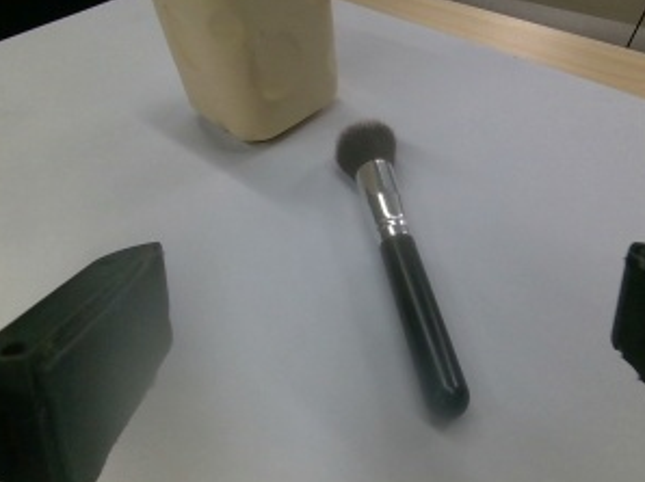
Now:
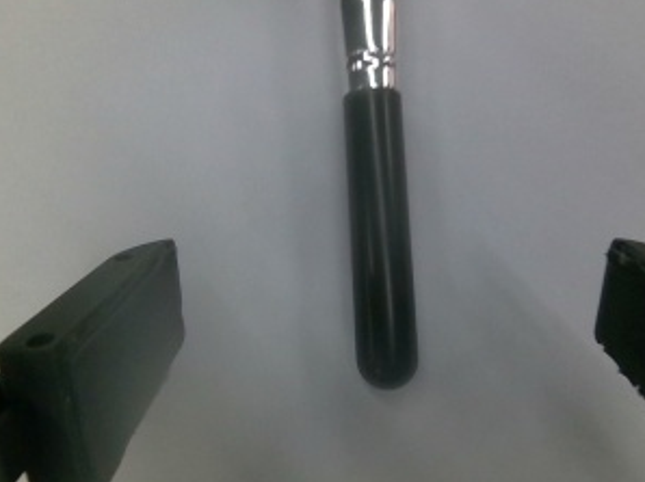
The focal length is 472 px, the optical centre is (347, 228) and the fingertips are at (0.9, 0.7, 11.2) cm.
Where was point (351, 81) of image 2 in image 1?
[382, 236]
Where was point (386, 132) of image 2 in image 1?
[409, 256]
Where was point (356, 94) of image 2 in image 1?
[385, 241]
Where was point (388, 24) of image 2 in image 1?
[396, 204]
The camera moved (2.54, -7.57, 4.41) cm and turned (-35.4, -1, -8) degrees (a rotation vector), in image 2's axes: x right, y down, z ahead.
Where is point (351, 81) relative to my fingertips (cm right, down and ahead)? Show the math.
In image 1: (382, 236)
Lens distortion: small
With the camera's turn undone = (382, 236) rotated by (35.4, 1, 8) degrees = (421, -87)
Shift in y = -87 − 81 = -168 px
Pixels from centre = -87 − 228 = -315 px
Depth = (focal length × move down − pixels from centre × move ahead) ÷ shift = (472 × (-7.57) − (-315) × 4.41) ÷ (-168) = (-3573.04 − (-1389.15)) ÷ (-168) = -2183.89 ÷ (-168) = 13.0 cm
Right of the camera = (x − centre x) × depth ÷ focal length = (351 − 347) × 13.0 ÷ 472 = 0.1 cm
Down from the camera = (y − centre y) × depth ÷ focal length = (81 − 228) × 13.0 ÷ 472 = -4.0 cm
Offset = (right, down, depth) − fingertips = (0.1, -4.0, 13.0) − (0.9, 0.7, 11.2) = (-0.8, -4.7, 1.8) cm
Between the fingers? no
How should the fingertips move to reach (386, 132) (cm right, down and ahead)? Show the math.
In image 1: (409, 256)
Lens distortion: small
With the camera's turn undone = (409, 256) rotated by (35.4, 1, 8) degrees = (447, -55)
Shift in y = -55 − 132 = -187 px
Pixels from centre = -55 − 228 = -283 px
Depth = (focal length × move down − pixels from centre × move ahead) ÷ shift = (472 × (-7.57) − (-283) × 4.41) ÷ (-187) = (-3573.04 − (-1248.03)) ÷ (-187) = -2325.01 ÷ (-187) = 12.4 cm
Right of the camera = (x − centre x) × depth ÷ focal length = (386 − 347) × 12.4 ÷ 472 = 1.0 cm
Down from the camera = (y − centre y) × depth ÷ focal length = (132 − 228) × 12.4 ÷ 472 = -2.5 cm
Offset = (right, down, depth) − fingertips = (1.0, -2.5, 12.4) − (0.9, 0.7, 11.2) = (0.1, -3.2, 1.2) cm
Between the fingers? no
